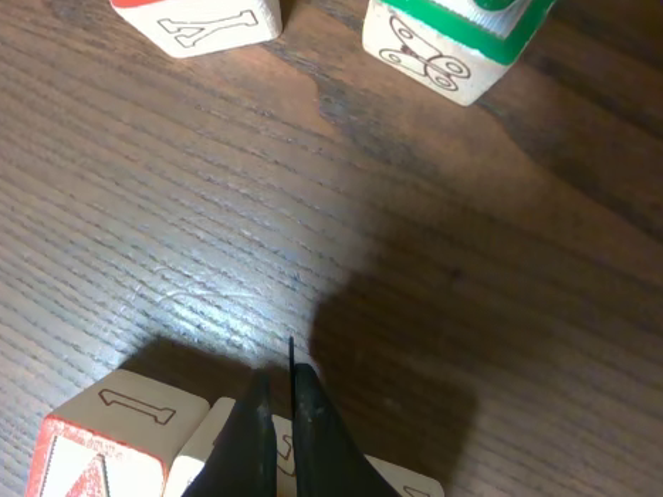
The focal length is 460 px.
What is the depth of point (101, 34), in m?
0.122
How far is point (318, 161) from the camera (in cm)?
11.3
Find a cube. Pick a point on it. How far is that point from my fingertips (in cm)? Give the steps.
Where the fingertips would meet: pixel (268, 408), depth ≈ 9.5 cm
Cube: pixel (199, 20), depth ≈ 9.7 cm
Ahead = object depth - fingertip depth = 9.7 - 9.5 = 0.2 cm
Right of the fingertips ≈ -1.5 cm
Down from the fingertips ≈ -8.1 cm
Distance = √(ahead² + right² + down²) = √(0.2² + (-1.5)² + (-8.1)²) = 8.2 cm
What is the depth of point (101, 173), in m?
0.124
